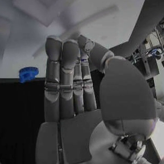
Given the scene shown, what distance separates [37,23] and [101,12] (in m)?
0.09

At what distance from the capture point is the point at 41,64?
0.19 metres

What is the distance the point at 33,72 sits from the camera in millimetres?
185

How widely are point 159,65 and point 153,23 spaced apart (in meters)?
3.28

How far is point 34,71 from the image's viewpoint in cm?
18.6

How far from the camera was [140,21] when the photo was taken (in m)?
0.10

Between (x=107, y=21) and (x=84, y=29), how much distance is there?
42 mm

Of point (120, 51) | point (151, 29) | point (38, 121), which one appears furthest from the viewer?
point (38, 121)

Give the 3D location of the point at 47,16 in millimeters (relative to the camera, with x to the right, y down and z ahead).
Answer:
(-44, -58, 64)

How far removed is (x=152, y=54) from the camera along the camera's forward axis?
2.878 feet

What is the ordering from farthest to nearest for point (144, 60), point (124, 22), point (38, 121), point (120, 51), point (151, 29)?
point (144, 60) → point (38, 121) → point (120, 51) → point (151, 29) → point (124, 22)

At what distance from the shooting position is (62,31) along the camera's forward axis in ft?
0.33

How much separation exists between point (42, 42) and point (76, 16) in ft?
0.23

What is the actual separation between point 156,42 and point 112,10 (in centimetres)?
325.3

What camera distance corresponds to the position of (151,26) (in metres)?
0.12

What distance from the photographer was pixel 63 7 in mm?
63

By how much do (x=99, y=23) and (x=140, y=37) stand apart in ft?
0.74

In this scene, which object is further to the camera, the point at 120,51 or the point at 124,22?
the point at 120,51

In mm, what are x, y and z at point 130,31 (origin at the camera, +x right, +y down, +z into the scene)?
(128, -109, 137)

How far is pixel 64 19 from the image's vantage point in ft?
0.26

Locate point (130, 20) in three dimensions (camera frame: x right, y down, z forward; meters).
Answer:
(0.096, -0.100, 0.098)

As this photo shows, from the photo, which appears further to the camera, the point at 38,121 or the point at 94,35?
the point at 38,121
